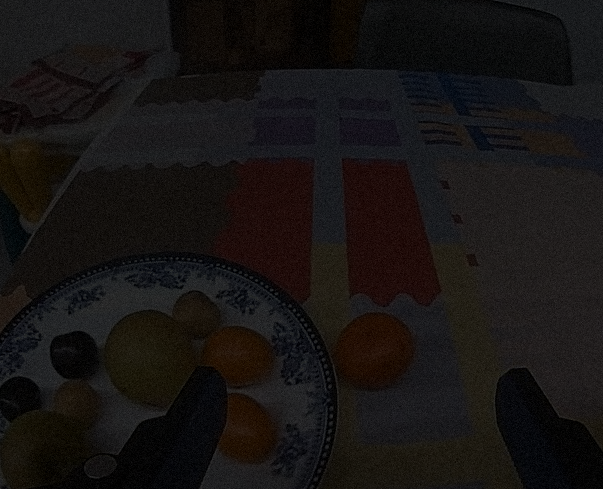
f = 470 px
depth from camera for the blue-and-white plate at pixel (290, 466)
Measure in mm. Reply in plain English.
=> The blue-and-white plate at pixel (290, 466) lies at roughly 198 mm from the camera.
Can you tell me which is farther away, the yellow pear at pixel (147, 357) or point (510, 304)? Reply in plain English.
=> Out of the yellow pear at pixel (147, 357) and point (510, 304), the one further from the camera is point (510, 304).
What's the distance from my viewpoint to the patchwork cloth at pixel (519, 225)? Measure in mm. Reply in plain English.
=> In camera coordinates, the patchwork cloth at pixel (519, 225) has a depth of 347 mm.
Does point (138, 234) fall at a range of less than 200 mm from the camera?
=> No
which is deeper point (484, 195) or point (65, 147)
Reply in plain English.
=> Given point (484, 195) and point (65, 147), the farther one from the lens is point (65, 147).
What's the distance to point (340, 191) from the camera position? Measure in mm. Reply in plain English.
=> Looking through the camera, point (340, 191) is about 384 mm away.
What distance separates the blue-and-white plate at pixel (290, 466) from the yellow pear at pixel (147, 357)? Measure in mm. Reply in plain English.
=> The actual distance between the blue-and-white plate at pixel (290, 466) and the yellow pear at pixel (147, 357) is close to 84 mm.
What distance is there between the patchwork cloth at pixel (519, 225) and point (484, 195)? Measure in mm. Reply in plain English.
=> The patchwork cloth at pixel (519, 225) and point (484, 195) sit about 45 mm from each other.
